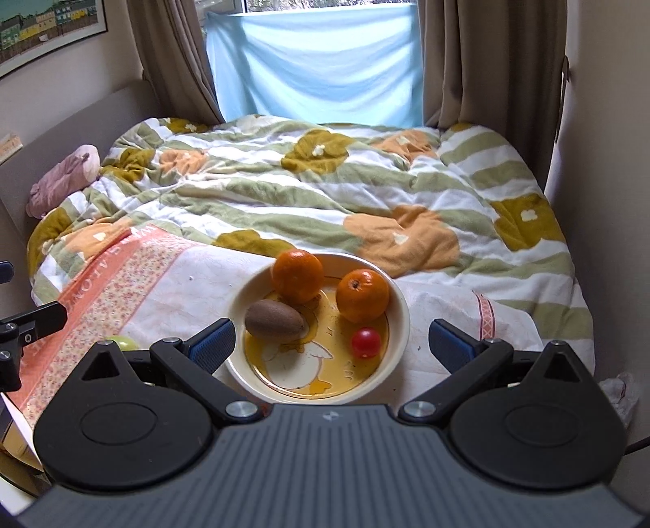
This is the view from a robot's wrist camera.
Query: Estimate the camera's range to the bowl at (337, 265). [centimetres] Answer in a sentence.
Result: Measured from the camera, the bowl at (337, 265) is 37.7 cm away.
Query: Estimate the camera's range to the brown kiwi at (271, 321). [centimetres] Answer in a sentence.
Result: Measured from the camera, the brown kiwi at (271, 321) is 30.2 cm away.
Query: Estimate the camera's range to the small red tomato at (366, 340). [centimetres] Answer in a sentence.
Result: Measured from the camera, the small red tomato at (366, 340) is 28.9 cm away.
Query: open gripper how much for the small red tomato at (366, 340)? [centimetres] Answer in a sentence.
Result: Width-wise, the small red tomato at (366, 340) comes in at 3.0 cm.
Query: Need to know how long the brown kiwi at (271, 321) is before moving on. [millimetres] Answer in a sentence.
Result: The real-world length of the brown kiwi at (271, 321) comes to approximately 65 mm.
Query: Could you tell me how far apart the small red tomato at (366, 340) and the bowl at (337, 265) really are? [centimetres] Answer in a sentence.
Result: The segment joining the small red tomato at (366, 340) and the bowl at (337, 265) has a length of 11.6 cm.
